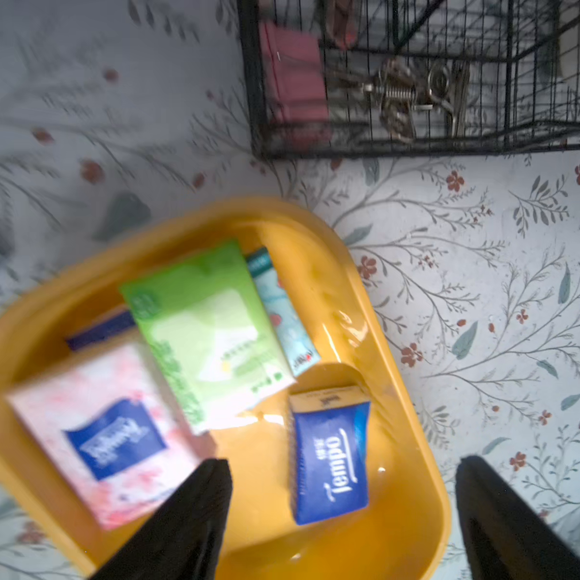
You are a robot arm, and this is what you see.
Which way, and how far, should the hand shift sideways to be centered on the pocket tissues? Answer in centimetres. Probably 5.6 centimetres left.
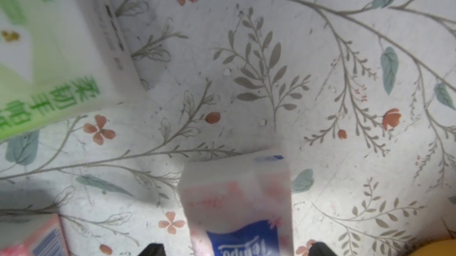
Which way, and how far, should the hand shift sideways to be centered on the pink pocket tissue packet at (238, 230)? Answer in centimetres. Probably 0.2 centimetres right.
